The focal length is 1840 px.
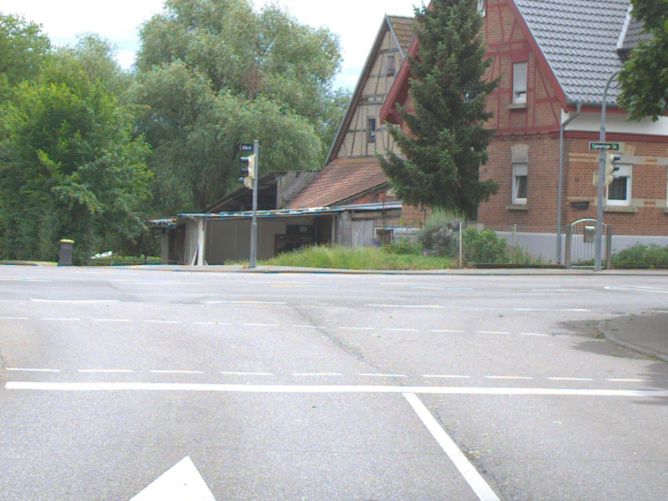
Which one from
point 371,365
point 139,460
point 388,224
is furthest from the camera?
point 388,224

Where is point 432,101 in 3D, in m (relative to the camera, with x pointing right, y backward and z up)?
(2.87, -53.59, 4.30)

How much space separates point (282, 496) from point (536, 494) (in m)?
1.57

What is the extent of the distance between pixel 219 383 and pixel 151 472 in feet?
17.4

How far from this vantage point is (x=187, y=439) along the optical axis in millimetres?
12134

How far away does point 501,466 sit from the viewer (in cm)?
1171

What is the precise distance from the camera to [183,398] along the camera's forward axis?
579 inches

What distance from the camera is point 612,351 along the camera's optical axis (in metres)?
23.4

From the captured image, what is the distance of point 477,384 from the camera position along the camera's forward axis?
1721 centimetres

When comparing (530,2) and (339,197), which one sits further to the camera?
(339,197)

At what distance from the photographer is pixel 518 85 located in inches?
2224

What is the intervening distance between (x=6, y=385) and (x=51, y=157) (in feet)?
177

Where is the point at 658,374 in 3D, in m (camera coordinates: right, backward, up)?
(3.44, -19.64, -1.31)

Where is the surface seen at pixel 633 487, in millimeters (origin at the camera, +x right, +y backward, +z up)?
(1767, -10913, -1390)

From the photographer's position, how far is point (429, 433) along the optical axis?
1335cm

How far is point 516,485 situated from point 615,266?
39033mm

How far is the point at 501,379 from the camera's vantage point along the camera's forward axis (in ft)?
58.9

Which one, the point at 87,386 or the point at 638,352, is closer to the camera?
the point at 87,386

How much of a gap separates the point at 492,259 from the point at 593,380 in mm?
31462

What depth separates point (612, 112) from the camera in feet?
174

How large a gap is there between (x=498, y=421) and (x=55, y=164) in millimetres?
55347

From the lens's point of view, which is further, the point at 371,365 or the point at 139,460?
the point at 371,365

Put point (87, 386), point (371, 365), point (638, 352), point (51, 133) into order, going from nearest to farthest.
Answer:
point (87, 386)
point (371, 365)
point (638, 352)
point (51, 133)
